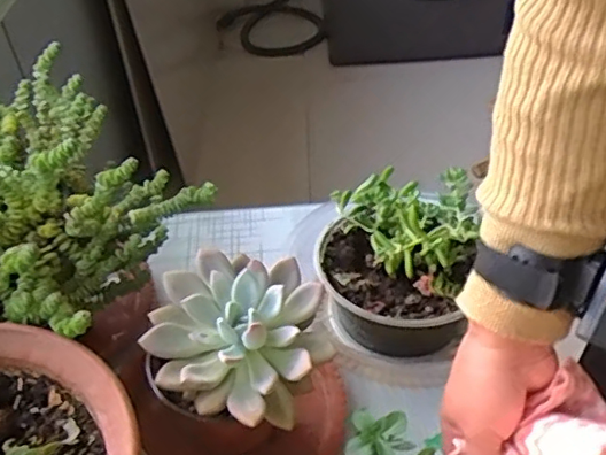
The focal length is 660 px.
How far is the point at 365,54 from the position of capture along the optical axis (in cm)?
188.6

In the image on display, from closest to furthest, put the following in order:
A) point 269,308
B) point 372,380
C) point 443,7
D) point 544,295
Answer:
point 544,295 → point 269,308 → point 372,380 → point 443,7

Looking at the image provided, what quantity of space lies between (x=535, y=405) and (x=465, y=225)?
21.3cm

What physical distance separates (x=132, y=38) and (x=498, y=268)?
1.01 metres

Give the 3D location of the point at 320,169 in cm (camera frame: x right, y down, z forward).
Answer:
(4.6, -15.7, 178.9)

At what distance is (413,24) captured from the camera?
178.1 centimetres

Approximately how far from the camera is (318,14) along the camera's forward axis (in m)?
2.21

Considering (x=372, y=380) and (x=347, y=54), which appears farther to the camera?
(x=347, y=54)

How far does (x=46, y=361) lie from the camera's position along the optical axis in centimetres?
45.6

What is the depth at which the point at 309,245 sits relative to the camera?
0.70 m

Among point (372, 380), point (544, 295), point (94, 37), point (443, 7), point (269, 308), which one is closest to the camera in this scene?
point (544, 295)

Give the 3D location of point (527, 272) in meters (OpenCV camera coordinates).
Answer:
(0.134, 0.027, 0.409)

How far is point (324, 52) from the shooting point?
2.02 metres

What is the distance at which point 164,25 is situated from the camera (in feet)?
6.47

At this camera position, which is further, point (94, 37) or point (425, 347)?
point (94, 37)

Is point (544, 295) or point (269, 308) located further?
point (269, 308)

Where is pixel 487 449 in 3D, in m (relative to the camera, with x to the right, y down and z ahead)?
(0.121, 0.147, 0.450)

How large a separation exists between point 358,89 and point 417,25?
0.729 feet

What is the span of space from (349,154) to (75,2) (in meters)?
0.93

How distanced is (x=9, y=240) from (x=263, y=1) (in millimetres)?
1870

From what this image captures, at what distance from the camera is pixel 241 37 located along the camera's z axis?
207.3 cm

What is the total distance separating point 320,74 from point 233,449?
1504 mm

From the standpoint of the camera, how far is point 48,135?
58.7 centimetres
